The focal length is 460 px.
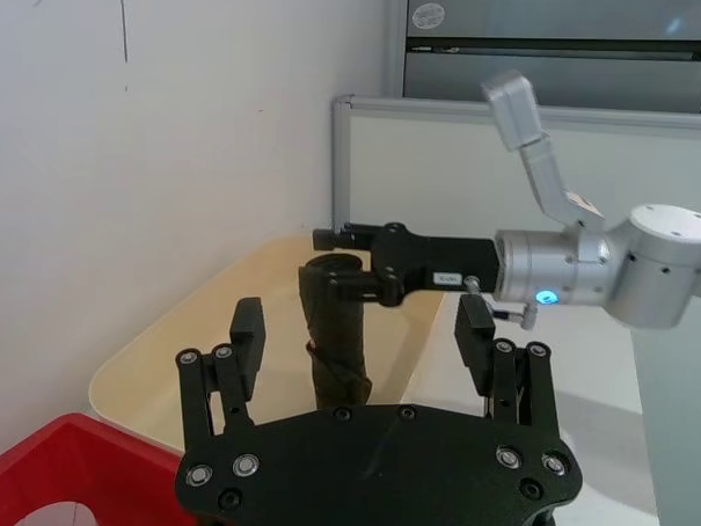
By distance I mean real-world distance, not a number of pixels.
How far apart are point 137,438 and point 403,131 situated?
594 mm

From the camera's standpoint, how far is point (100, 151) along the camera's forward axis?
1.324 ft

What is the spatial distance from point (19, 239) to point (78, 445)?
0.167 meters

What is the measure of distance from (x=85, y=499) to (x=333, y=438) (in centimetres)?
34.2

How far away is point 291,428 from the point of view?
124 mm

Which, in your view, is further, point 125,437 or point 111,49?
point 111,49

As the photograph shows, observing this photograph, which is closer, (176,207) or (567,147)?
(176,207)

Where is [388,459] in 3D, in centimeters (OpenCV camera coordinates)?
(1.0, 5.1, 11.6)

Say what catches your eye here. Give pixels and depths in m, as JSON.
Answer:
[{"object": "garbage bag", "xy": [338, 349], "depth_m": 0.381}]

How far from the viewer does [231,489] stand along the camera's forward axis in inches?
4.38

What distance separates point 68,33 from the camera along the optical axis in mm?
352

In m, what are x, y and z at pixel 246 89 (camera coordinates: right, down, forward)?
(-0.127, -0.212, 0.560)

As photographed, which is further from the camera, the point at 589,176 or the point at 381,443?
the point at 589,176

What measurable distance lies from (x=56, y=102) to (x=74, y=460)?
0.916 feet

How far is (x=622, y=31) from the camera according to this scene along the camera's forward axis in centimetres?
83.0

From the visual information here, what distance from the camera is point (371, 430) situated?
123mm

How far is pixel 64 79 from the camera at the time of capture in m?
0.358

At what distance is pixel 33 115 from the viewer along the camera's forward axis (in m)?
0.344
